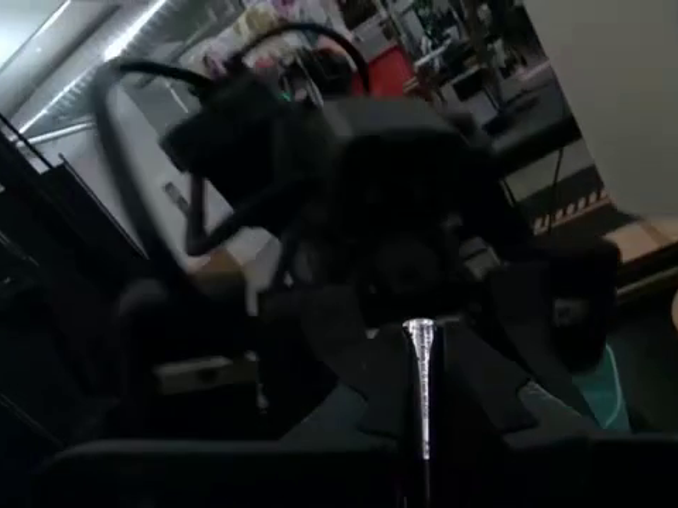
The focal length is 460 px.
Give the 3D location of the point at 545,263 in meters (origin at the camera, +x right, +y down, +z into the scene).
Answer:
(0.078, 0.003, 0.167)

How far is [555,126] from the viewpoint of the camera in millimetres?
723

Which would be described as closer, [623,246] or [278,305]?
[278,305]

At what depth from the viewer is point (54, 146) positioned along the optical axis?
13.469ft

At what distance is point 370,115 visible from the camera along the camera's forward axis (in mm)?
165

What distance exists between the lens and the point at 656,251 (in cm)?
50.9

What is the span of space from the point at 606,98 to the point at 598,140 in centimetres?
3.9

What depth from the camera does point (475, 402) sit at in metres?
0.069

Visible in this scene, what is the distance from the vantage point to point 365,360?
0.262 ft

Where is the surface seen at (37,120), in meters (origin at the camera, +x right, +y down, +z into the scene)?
(-2.544, -1.129, 4.059)

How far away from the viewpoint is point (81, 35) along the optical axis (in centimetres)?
374.6

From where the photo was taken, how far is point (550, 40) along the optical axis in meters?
0.302

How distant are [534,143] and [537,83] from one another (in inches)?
10.13

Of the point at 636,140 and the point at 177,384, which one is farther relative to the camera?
the point at 636,140

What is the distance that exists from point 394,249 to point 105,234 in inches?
21.48

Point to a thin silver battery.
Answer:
(421, 373)

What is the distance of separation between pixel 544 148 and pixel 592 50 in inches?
19.68

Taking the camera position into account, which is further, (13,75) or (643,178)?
(13,75)
